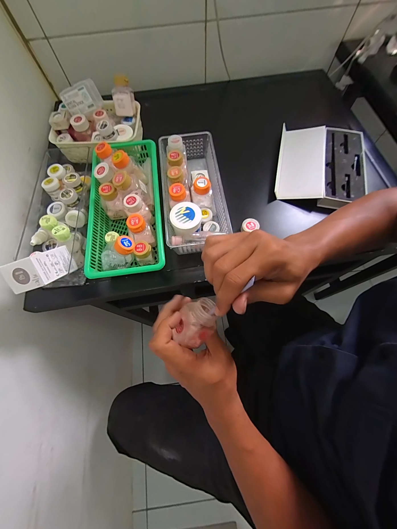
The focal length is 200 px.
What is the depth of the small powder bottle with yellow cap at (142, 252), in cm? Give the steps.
Endpoints: (143, 241), (143, 265)
Actual span ≈ 4.4 cm
Span in the image = 265 - 241 = 24 px
Depth = focal length · actual span / span in the image = 200 · 4.4 / 24 = 36.7 cm
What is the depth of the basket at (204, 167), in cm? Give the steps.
Endpoints: (187, 133), (201, 252)
Actual span ≈ 23.9 cm
Span in the image = √((201 - 187)² + (252 - 133)²) = 120 px
Depth = focal length · actual span / span in the image = 200 · 23.9 / 120 = 39.8 cm
